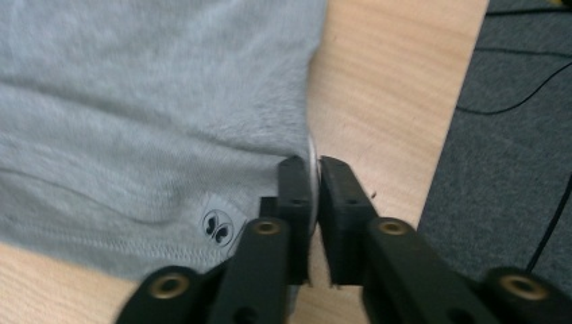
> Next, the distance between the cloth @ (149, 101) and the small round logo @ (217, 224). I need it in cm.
7.1 cm.
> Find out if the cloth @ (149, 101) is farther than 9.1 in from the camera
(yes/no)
No.
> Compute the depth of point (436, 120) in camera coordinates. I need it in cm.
15.6 cm.
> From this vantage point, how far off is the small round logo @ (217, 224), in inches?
4.9 in.
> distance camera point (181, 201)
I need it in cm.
13.0 cm.
